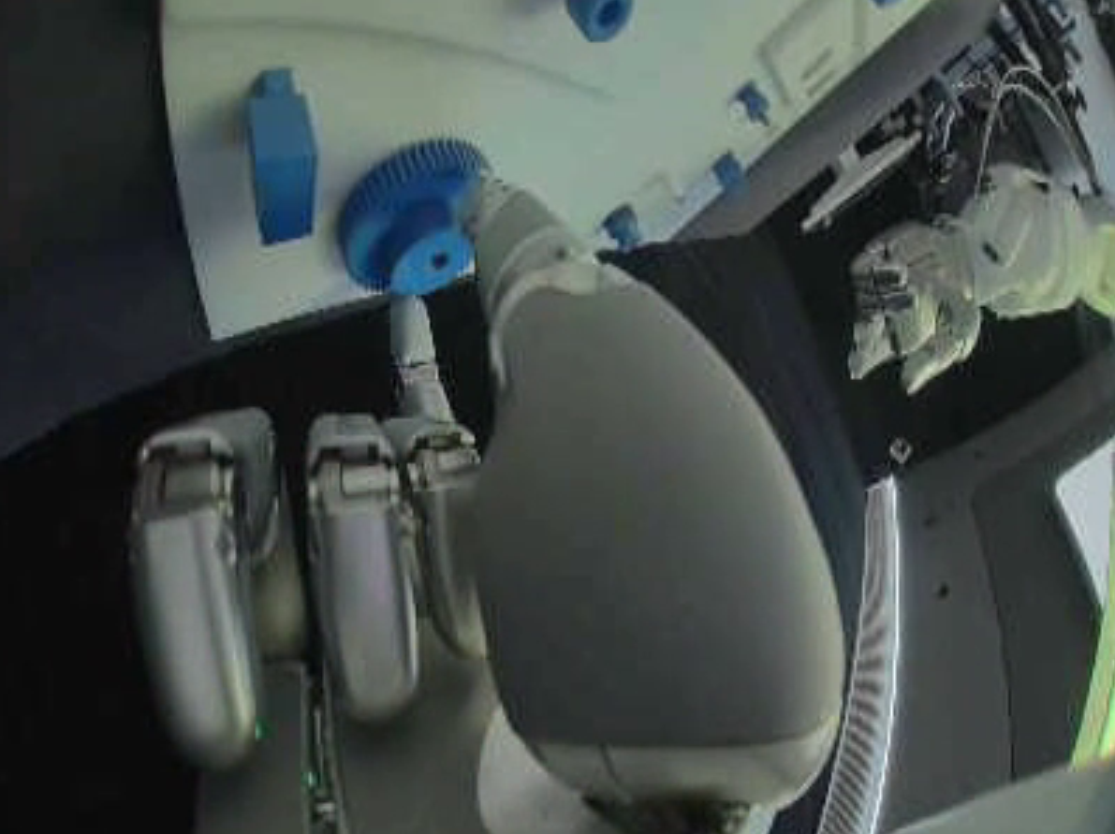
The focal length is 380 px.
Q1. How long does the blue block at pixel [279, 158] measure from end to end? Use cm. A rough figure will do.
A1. 3 cm

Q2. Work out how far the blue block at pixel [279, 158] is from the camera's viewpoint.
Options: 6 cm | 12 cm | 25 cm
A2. 6 cm

